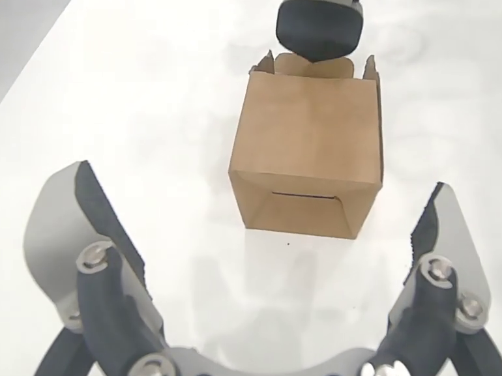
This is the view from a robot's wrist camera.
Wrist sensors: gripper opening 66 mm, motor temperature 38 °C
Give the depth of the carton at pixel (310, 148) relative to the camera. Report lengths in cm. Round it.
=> 17
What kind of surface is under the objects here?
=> A smooth white surface
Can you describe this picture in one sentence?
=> A plain brown cardboard box stands on a pale surface, with two grey and black gripper fingers in the foreground and a dark rounded object behind the box.
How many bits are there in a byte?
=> Eight bits
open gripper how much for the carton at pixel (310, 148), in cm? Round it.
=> 8
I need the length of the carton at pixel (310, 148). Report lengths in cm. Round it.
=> 12
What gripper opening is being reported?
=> The gripper opening is reported as 66 mm.
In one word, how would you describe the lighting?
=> Bright
